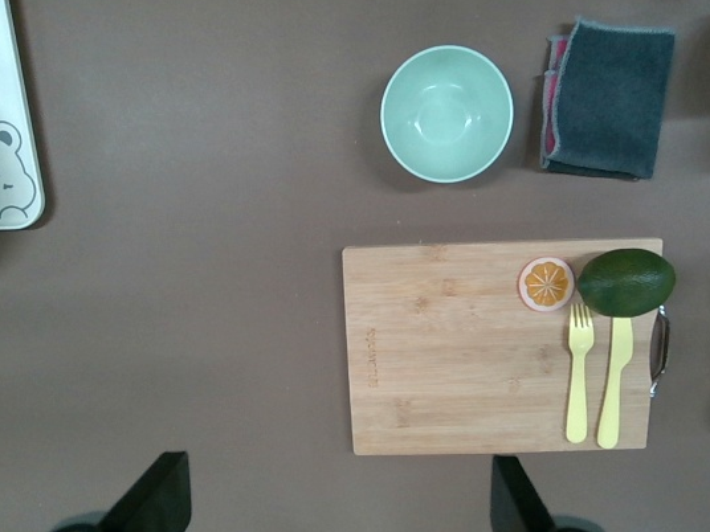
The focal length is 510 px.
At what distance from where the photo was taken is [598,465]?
0.57 metres

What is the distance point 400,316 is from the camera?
21.57 inches

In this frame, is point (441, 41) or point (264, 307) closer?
point (441, 41)

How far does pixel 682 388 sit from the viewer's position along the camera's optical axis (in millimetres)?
547

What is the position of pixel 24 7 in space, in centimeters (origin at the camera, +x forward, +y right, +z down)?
(53.9, -33.4, -26.2)

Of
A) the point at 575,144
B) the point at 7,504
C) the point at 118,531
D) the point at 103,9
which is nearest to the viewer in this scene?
the point at 118,531

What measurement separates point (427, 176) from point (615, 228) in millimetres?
212

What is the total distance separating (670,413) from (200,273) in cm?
54.9

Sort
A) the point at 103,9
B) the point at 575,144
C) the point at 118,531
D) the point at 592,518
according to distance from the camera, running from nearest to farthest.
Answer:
1. the point at 118,531
2. the point at 575,144
3. the point at 103,9
4. the point at 592,518

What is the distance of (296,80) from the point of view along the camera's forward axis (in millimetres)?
529

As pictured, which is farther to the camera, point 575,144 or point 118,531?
point 575,144

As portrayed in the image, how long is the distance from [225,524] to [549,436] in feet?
1.32

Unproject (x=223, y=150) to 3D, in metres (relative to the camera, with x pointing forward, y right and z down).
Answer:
(0.547, -0.138, -0.121)

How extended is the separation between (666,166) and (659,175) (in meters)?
0.01

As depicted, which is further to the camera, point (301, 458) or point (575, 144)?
point (301, 458)

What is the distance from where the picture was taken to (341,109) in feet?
1.74

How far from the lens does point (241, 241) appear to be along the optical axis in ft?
1.84

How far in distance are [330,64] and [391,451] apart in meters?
0.43

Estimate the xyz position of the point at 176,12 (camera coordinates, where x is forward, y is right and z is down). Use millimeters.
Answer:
(528, -178, -255)

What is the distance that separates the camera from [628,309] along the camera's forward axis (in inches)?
18.82

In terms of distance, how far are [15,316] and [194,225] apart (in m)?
0.24

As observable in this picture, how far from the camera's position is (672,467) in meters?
0.56

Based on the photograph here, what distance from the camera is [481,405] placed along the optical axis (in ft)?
1.84
